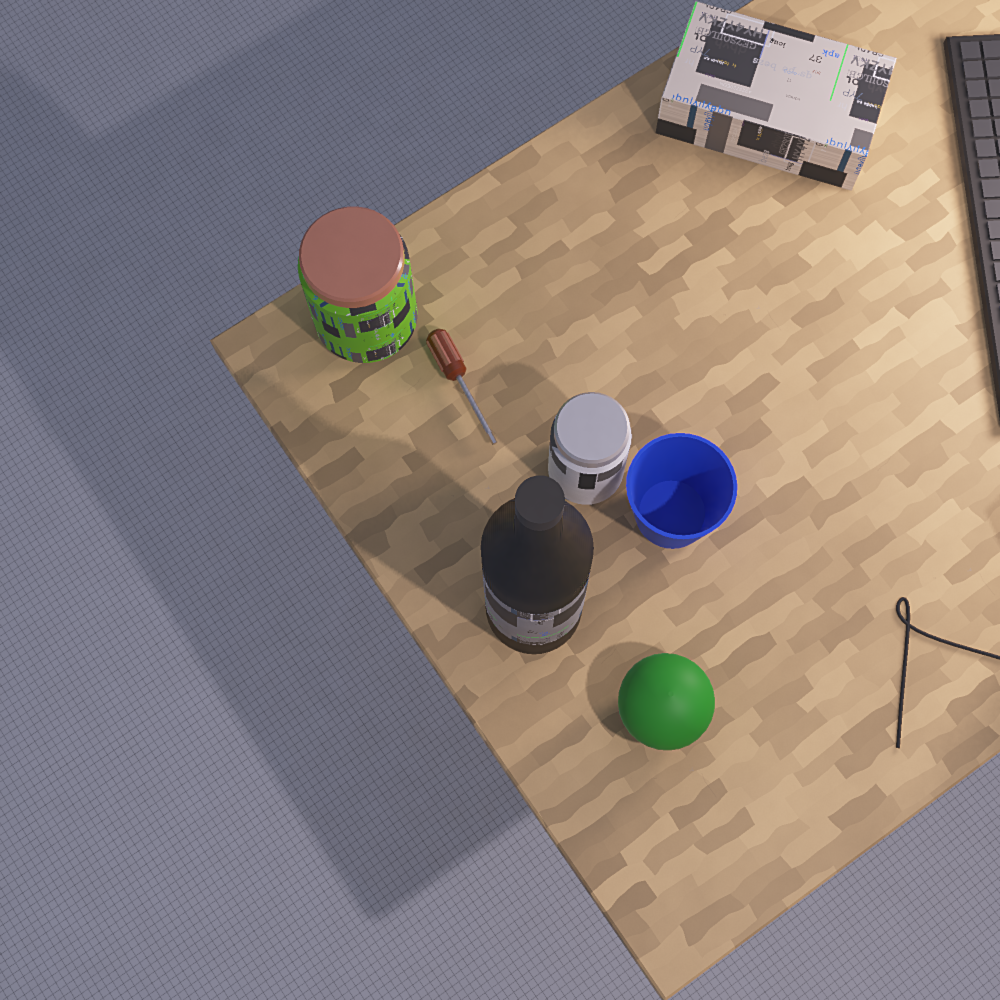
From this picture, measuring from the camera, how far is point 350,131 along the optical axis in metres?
2.046

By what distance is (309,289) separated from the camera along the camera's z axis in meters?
1.158

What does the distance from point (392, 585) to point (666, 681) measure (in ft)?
0.776

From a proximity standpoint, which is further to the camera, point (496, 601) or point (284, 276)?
point (284, 276)

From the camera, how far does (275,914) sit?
176.0 cm

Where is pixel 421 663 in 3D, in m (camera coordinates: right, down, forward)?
(-0.095, 0.198, 1.842)

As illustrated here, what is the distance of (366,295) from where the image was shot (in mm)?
1138

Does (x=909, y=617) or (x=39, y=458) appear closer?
(x=909, y=617)

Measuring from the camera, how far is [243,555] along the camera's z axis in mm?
1882

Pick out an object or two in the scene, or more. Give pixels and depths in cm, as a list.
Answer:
- bottle (536, 567): 97.7 cm
- cup (680, 489): 121.8 cm

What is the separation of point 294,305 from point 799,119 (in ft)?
1.460

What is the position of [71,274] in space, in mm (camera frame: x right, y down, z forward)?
(-562, -296, 1991)

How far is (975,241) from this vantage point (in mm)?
1273

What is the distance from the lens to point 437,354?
1240 mm

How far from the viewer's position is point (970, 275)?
1.273 metres

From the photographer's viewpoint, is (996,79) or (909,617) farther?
(996,79)

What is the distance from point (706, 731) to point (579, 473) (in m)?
0.223

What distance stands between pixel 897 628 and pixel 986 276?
0.308 metres
